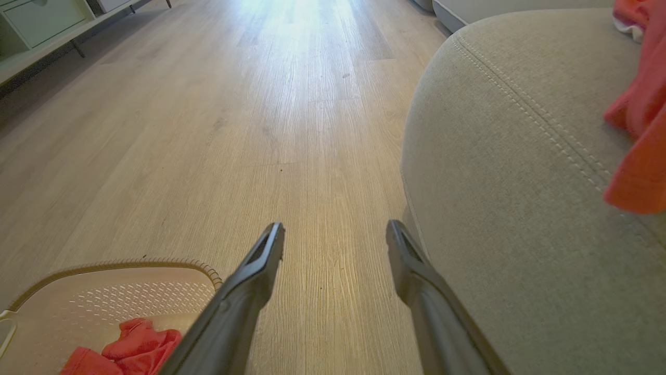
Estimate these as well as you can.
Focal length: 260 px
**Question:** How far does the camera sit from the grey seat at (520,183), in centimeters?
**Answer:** 18.5 cm.

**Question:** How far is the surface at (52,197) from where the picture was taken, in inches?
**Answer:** 26.7 in.

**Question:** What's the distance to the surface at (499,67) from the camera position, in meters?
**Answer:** 0.233 m.

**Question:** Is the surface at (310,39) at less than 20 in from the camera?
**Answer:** No.

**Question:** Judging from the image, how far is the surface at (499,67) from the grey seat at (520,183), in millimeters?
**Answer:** 119 mm.

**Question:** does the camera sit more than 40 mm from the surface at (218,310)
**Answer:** Yes.

